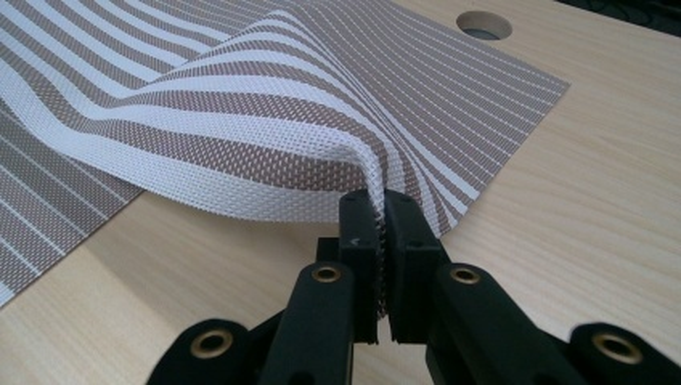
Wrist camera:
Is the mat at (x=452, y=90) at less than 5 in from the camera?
Nope

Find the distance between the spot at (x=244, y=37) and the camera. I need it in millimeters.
Around 211 mm.

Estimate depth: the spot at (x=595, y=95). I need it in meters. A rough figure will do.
About 0.26 m.

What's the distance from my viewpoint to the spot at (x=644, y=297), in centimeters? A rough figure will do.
Roughly 17 cm.

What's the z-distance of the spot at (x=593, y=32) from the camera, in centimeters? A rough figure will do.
The depth is 31 cm.

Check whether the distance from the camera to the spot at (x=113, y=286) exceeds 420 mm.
Nope

